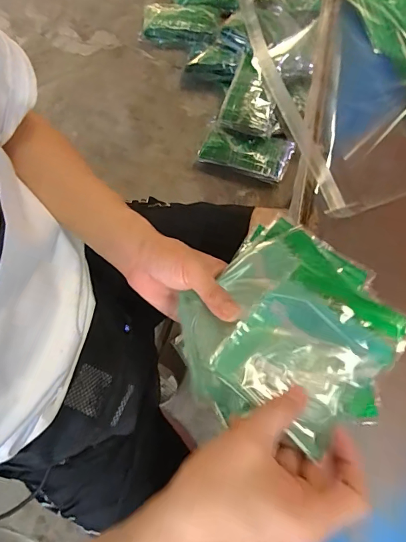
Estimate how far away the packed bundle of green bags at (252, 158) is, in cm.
121.2
